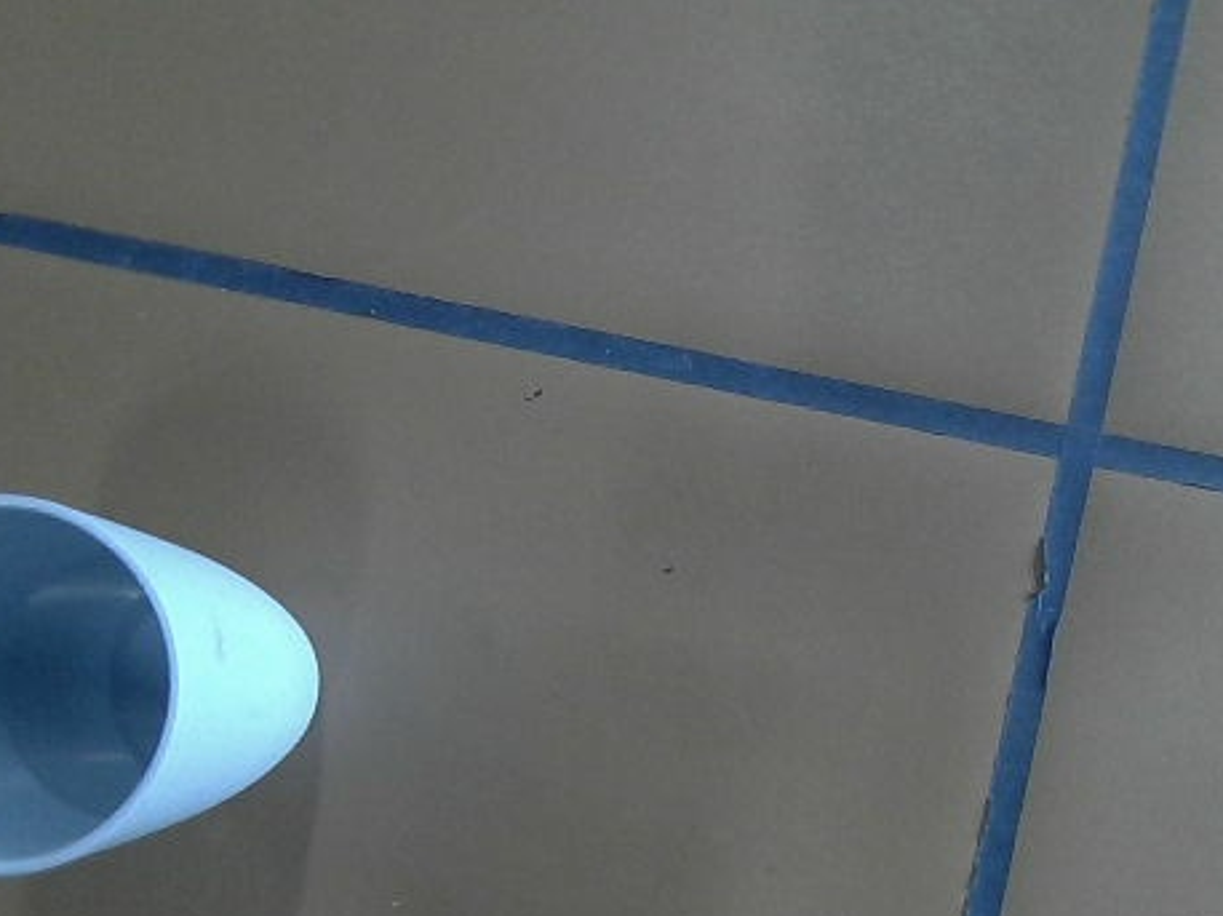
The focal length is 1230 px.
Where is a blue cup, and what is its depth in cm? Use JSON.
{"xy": [116, 684], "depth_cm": 34.6}
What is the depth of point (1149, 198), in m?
0.361
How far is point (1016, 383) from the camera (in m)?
0.359
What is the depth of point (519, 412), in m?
0.362
